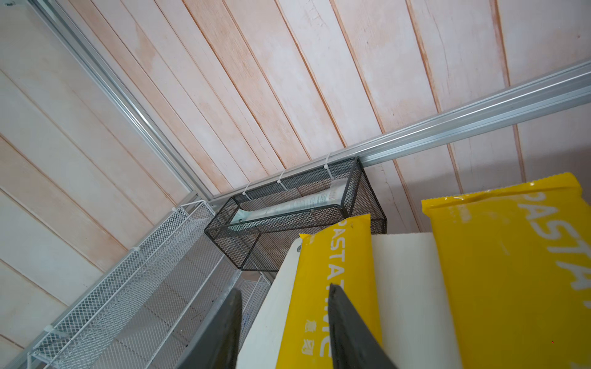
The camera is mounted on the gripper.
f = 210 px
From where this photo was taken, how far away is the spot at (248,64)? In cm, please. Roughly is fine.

37 centimeters.

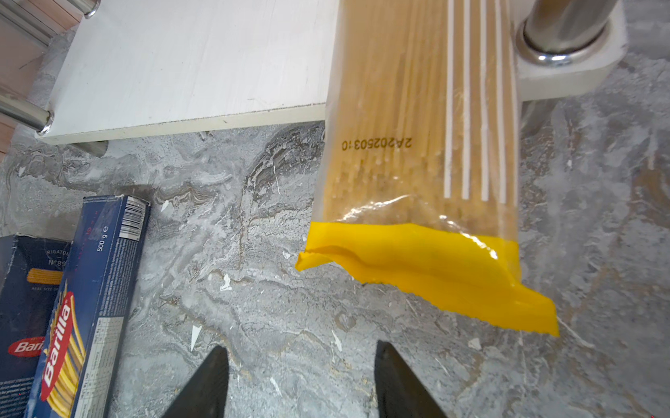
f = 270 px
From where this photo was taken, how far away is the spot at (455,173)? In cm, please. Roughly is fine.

10 centimeters.

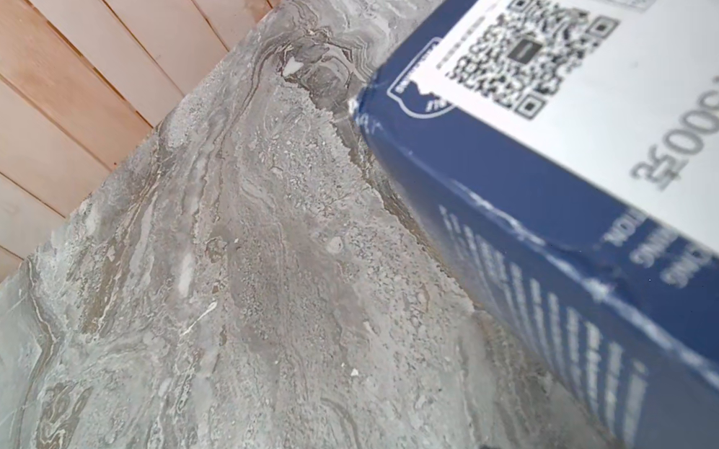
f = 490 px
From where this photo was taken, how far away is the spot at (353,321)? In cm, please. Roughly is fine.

24 centimeters.

